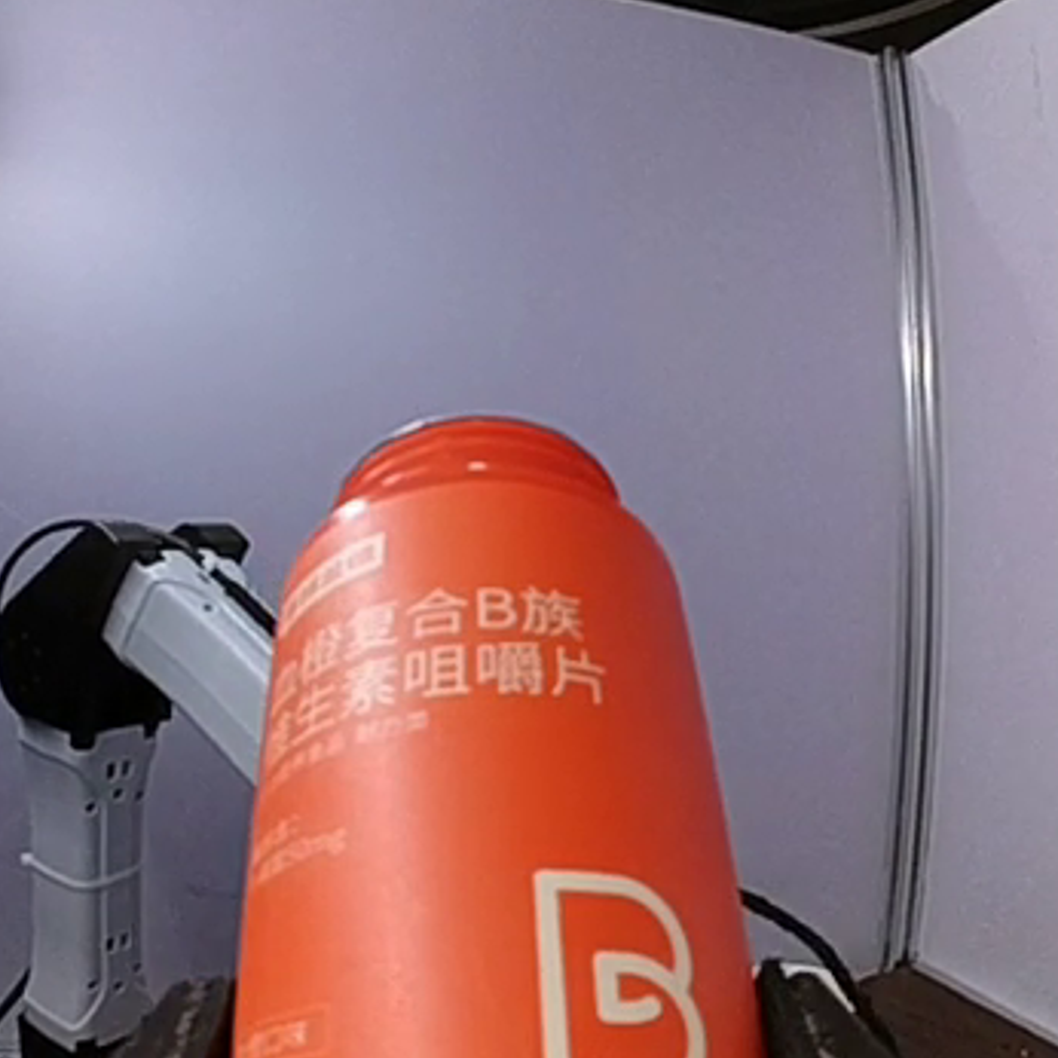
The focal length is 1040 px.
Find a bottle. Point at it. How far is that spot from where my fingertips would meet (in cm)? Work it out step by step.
Where the fingertips would meet: at (499, 1032), depth ≈ 9.2 cm
Bottle: at (499, 1016), depth ≈ 7.0 cm
Ahead = object depth - fingertip depth = 7.0 - 9.2 = -2.2 cm
Right of the fingertips ≈ 0.0 cm
Down from the fingertips ≈ -1.4 cm
Straight-line distance = √(ahead² + right² + down²) = √((-2.2)² + 0.0² + (-1.4)²) = 2.6 cm
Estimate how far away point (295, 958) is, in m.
0.080
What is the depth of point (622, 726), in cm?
9.4
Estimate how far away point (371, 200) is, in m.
0.824
